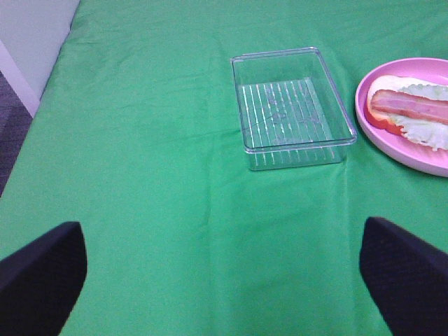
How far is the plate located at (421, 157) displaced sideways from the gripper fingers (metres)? Just about 0.248 metres right.
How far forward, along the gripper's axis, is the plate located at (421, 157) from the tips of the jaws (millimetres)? The plate located at (421, 157): 293 millimetres.
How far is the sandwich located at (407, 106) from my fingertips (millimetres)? About 415 millimetres.
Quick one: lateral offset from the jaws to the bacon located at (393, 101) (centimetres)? Best guess: 22.8 centimetres right.
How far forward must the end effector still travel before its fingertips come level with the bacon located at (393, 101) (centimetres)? Close to 34.5 centimetres.
